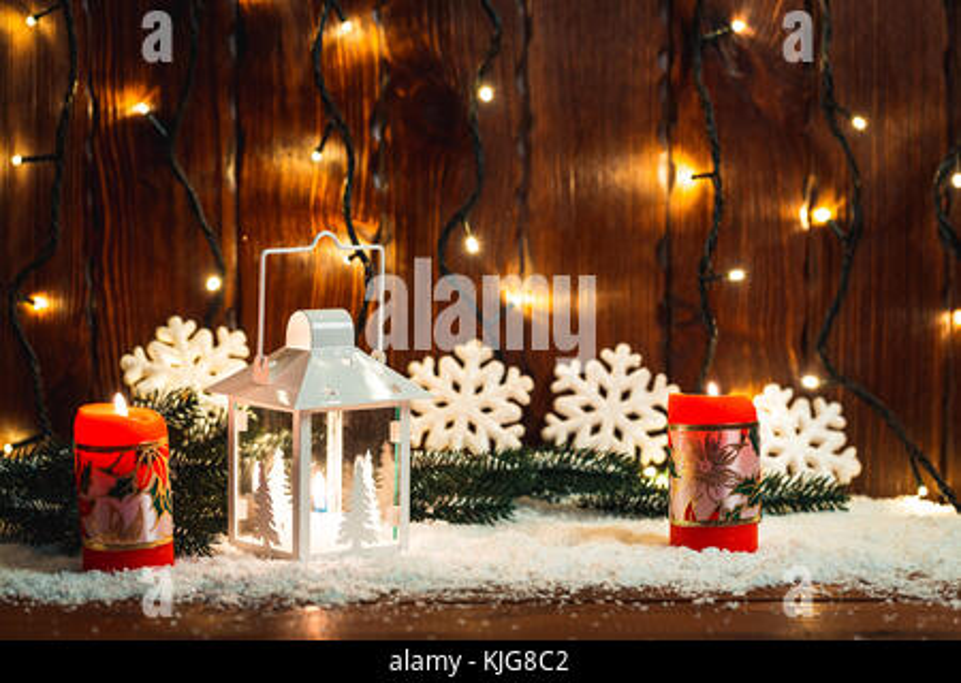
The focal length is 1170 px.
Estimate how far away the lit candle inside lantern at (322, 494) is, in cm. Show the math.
Opposite edges: (322, 470), (320, 512)
True size ≈ 4.4 cm
Size in pixels = √((322 - 320)² + (512 - 470)²) = 42 px
Depth = focal length · true size / size in pixels = 1170 · 4.4 / 42 = 122.6 cm
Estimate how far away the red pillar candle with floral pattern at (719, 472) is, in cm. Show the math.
Opposite edges: (713, 395), (713, 548)
True size ≈ 16.3 cm
Size in pixels = 548 - 395 = 153 px
Depth = focal length · true size / size in pixels = 1170 · 16.3 / 153 = 124.6 cm
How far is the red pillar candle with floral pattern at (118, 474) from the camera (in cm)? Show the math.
Opposite edges: (121, 399), (131, 569)
True size ≈ 16.9 cm
Size in pixels = √((131 - 121)² + (569 - 399)²) = 170 px
Depth = focal length · true size / size in pixels = 1170 · 16.9 / 170 = 116.3 cm
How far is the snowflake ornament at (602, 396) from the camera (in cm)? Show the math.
Opposite edges: (550, 385), (666, 409)
True size ≈ 15.4 cm
Size in pixels = √((666 - 550)² + (409 - 385)²) = 118 px
Depth = focal length · true size / size in pixels = 1170 · 15.4 / 118 = 152.7 cm
